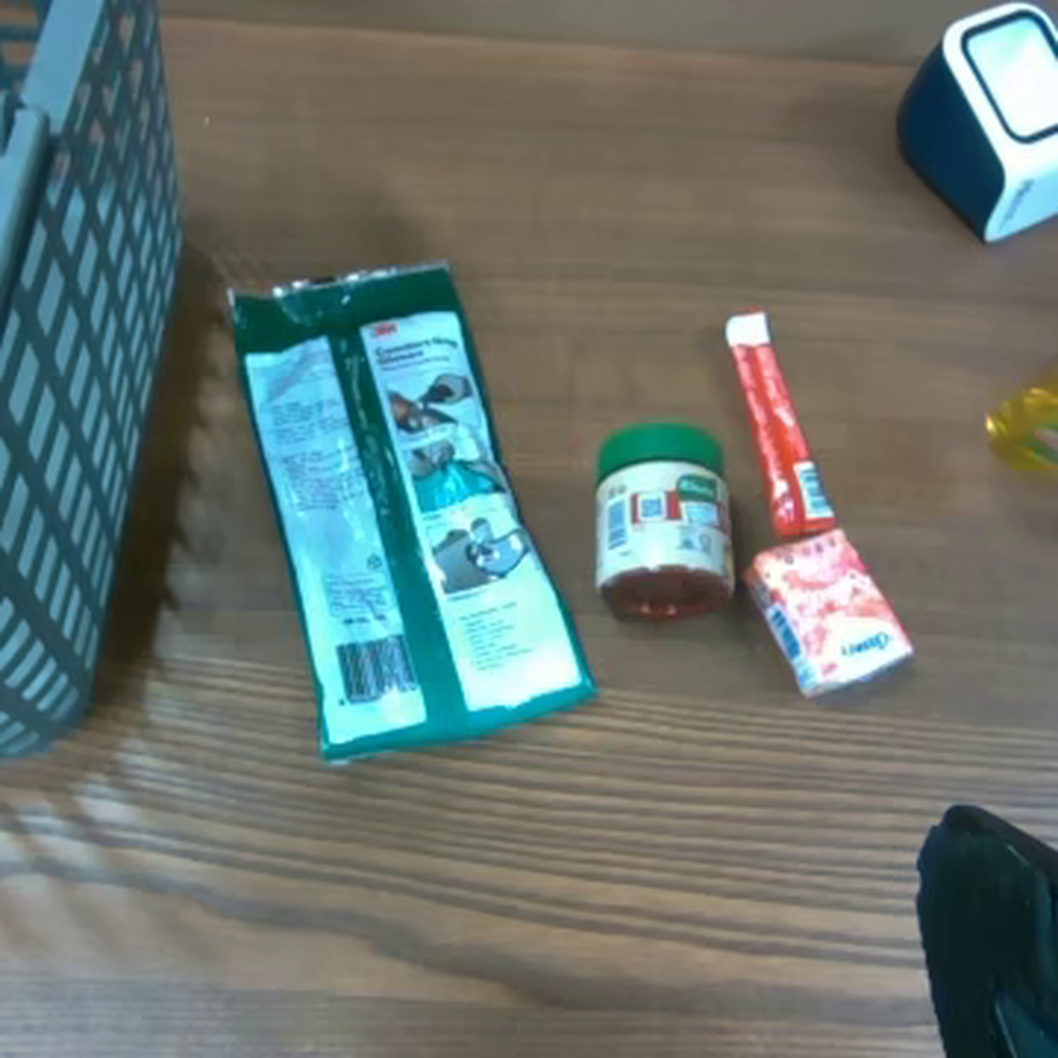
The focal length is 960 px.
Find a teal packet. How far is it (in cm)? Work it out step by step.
Position in the image: (433, 612)
Edges: (283, 530), (507, 483)
Span in pixels = √((507 - 283)² + (530 - 483)²) = 229 px
True span ≈ 12.3 cm
Depth = focal length · true span / span in pixels = 960 · 12.3 / 229 = 51.6 cm
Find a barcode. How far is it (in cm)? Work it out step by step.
Position in the image: (374, 662)
Edges: (341, 675), (410, 661)
Span in pixels = √((410 - 341)² + (675 - 661)²) = 70 px
True span ≈ 3.5 cm
Depth = focal length · true span / span in pixels = 960 · 3.5 / 70 = 48.0 cm
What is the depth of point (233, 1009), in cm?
42.0
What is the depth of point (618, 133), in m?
0.672
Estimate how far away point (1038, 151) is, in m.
0.587
